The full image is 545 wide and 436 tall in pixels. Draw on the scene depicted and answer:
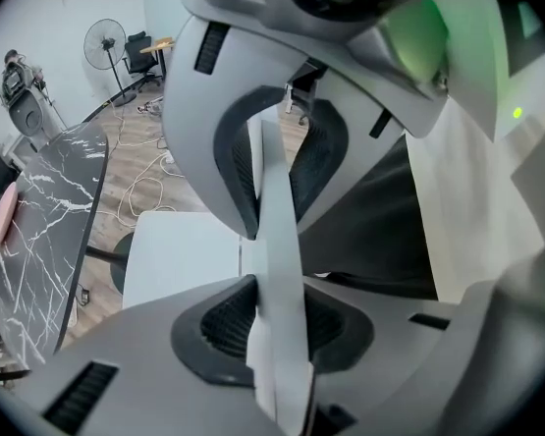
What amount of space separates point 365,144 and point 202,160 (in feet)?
0.263

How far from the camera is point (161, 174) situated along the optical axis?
96.8cm

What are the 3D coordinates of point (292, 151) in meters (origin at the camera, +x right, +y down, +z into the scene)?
(0.192, -0.632, 1.329)

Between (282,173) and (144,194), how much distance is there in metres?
1.247

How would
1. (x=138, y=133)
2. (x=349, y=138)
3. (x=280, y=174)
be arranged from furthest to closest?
(x=138, y=133) → (x=280, y=174) → (x=349, y=138)

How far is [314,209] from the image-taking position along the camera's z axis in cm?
9.8

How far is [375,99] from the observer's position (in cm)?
4.7

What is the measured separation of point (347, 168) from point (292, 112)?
2002mm

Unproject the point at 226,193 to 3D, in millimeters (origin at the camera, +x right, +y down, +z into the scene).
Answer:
(-25, -13, 79)

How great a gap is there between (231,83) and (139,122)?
216.1 cm

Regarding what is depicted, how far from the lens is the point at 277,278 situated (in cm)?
6.3

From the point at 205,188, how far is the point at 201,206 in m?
0.980

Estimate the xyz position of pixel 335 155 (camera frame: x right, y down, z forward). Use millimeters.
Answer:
(34, -33, 72)

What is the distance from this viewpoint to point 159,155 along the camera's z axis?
1.025m

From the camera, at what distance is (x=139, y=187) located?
891 millimetres

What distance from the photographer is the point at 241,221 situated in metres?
0.097

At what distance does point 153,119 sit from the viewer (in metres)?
1.193

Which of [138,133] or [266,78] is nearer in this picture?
[266,78]

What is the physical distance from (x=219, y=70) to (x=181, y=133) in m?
0.030

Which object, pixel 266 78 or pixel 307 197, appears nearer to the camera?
pixel 266 78

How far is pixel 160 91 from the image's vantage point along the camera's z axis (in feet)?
4.786

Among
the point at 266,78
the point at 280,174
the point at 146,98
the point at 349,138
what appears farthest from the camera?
the point at 146,98

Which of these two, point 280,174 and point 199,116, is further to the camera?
point 280,174
